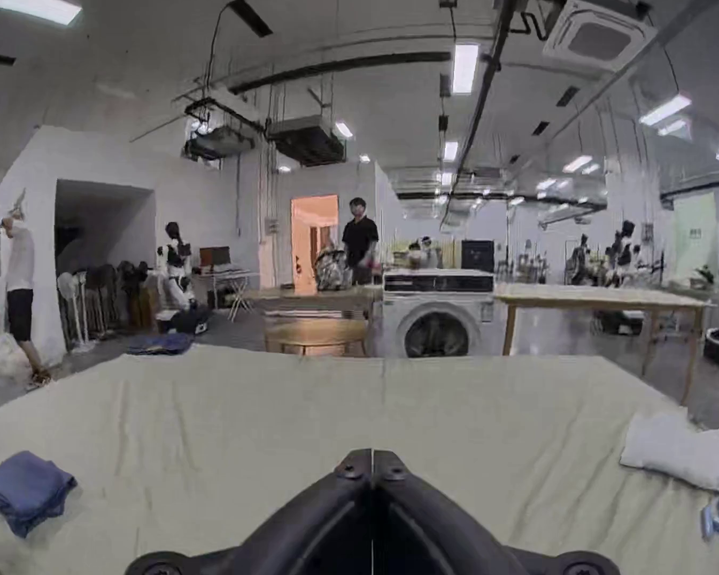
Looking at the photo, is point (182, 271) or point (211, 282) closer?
point (182, 271)

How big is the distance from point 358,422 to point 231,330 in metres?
3.941

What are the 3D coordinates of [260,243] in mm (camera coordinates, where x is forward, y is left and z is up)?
(6331, 2139, 964)

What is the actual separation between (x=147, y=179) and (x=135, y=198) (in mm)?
567

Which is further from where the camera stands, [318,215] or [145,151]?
[318,215]

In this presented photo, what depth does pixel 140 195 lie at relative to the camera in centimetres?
443.4

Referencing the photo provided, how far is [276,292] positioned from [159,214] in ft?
13.728

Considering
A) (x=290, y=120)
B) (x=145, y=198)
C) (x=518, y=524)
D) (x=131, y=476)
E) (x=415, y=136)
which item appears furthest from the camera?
(x=415, y=136)

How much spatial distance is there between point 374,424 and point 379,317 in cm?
106.7

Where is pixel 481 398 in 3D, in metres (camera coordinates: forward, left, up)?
(0.715, -0.319, -0.287)

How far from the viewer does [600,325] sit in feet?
10.948

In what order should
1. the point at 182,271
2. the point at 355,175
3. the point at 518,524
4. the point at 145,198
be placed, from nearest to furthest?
the point at 518,524, the point at 182,271, the point at 145,198, the point at 355,175

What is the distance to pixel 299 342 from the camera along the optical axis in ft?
6.106

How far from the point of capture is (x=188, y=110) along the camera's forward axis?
4.170m

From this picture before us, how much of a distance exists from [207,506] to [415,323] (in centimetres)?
137.2

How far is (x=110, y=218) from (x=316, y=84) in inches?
215.16

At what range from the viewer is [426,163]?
8.077m

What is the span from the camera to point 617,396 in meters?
0.610

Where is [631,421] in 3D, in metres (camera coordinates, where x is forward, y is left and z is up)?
(0.476, -0.648, -0.300)

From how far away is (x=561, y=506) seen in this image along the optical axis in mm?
312

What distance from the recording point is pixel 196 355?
112.0 centimetres

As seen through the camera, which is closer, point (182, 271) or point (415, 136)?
point (182, 271)

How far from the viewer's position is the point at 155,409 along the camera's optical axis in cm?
65.2
